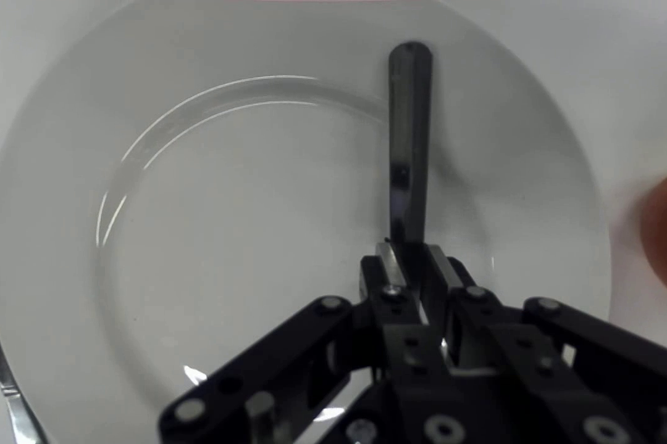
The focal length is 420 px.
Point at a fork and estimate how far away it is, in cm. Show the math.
Location: (410, 135)
Edges: (410, 41), (410, 243)
Size in the image = 243 - 41 = 202 px
True size ~ 7.8 cm
Depth = focal length * true size / size in the image = 420 * 7.8 / 202 = 16.2 cm
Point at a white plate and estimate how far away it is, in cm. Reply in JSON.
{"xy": [258, 216], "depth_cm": 19.2}
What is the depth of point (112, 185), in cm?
19.4
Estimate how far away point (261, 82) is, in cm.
17.4
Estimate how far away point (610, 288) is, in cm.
19.1
